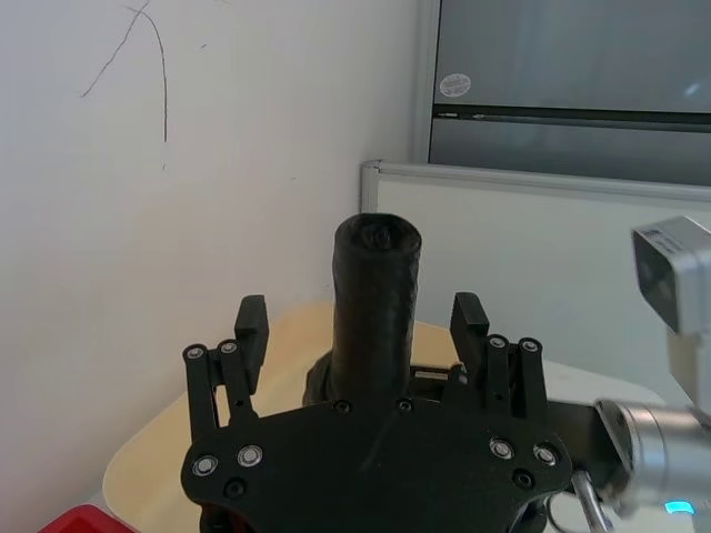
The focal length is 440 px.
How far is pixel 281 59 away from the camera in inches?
20.74

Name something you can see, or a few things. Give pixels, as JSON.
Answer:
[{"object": "garbage bag", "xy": [378, 300]}]

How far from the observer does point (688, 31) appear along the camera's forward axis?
2.603 feet

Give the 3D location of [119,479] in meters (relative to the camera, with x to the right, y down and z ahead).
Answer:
(-0.198, 0.183, 0.362)

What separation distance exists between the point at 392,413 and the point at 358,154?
0.697 metres

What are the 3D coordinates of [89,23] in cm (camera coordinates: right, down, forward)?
(-19.6, -17.3, 31.7)

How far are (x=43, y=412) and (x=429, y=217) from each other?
61.9 cm

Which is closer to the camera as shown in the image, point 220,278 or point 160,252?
point 160,252

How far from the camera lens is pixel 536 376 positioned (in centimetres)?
15.0

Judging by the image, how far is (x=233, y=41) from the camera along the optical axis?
450 millimetres

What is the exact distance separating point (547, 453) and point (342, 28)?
65.2cm

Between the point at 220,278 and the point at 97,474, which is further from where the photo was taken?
the point at 220,278

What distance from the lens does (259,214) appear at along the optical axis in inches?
22.09

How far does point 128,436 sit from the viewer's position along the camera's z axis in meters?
0.439

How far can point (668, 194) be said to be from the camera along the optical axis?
25.08 inches

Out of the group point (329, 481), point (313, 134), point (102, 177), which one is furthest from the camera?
point (313, 134)

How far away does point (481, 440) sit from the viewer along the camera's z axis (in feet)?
0.366

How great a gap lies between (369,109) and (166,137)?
44.8cm
